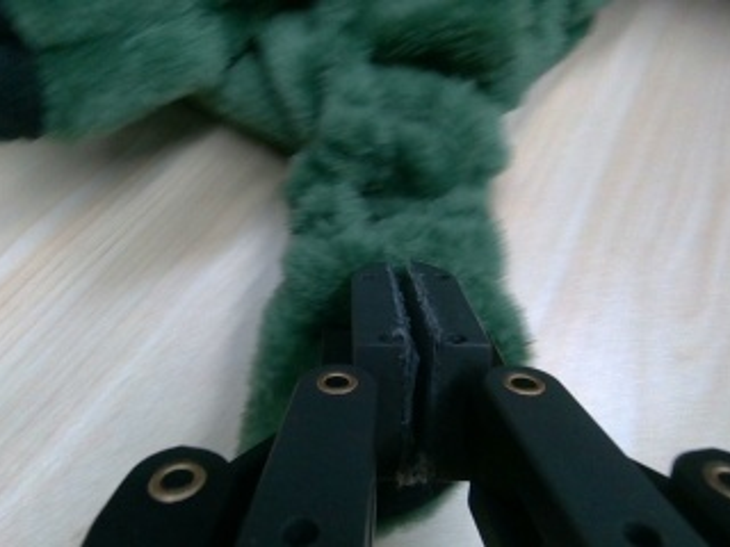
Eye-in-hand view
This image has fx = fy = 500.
camera to the surface at (x=484, y=26) distance pls 0.116 m
Of the two, the surface at (x=327, y=422) and the surface at (x=639, y=336), which is closest to the camera? The surface at (x=327, y=422)
Which one is closer up, the surface at (x=646, y=493) or the surface at (x=163, y=274)? The surface at (x=646, y=493)
Please report the distance between the lens and the surface at (x=496, y=249). 0.117 m
Tell me how far it is between the surface at (x=163, y=274) and the surface at (x=484, y=26). 0.098 m
